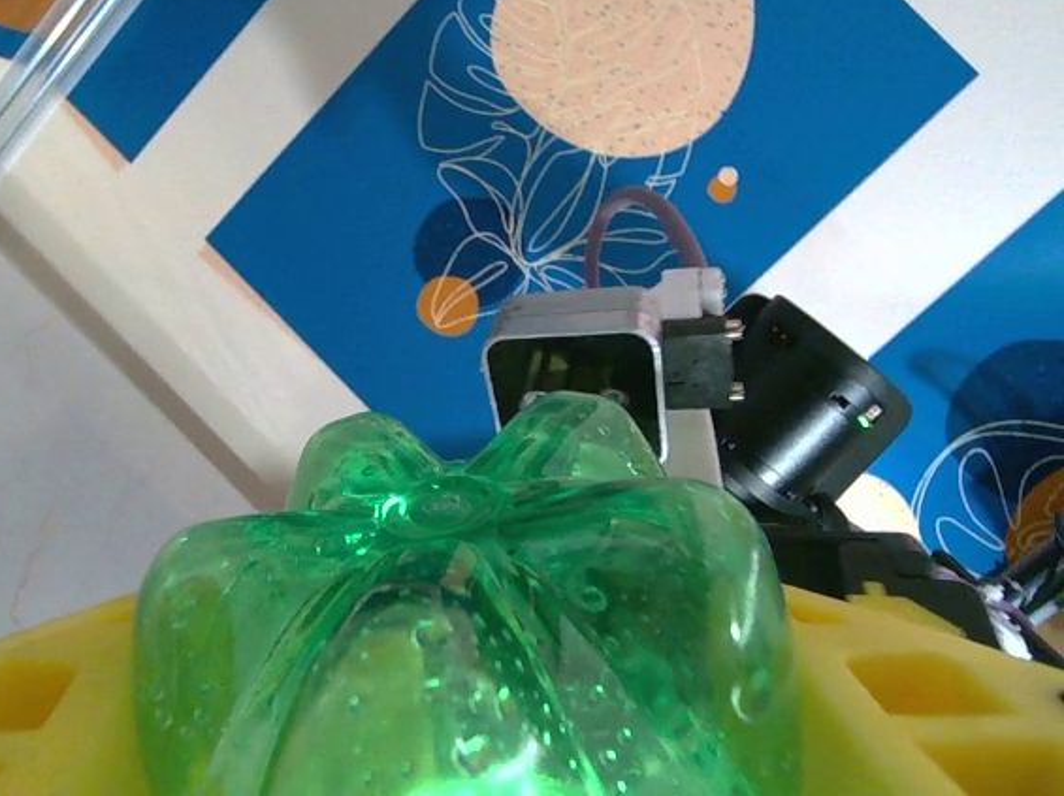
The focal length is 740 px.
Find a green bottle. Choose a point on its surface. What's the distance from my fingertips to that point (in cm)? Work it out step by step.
Where the fingertips would meet: at (474, 618), depth ≈ 9.4 cm
Green bottle: at (488, 606), depth ≈ 6.6 cm
Ahead = object depth - fingertip depth = 6.6 - 9.4 = -2.8 cm
Right of the fingertips ≈ 0.1 cm
Down from the fingertips ≈ -1.1 cm
Distance = sqrt(ahead^2 + right^2 + down^2) = sqrt((-2.8)^2 + 0.1^2 + (-1.1)^2) = 3.0 cm
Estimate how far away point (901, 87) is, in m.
0.650
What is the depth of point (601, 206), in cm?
69.8
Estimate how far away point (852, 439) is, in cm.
24.5
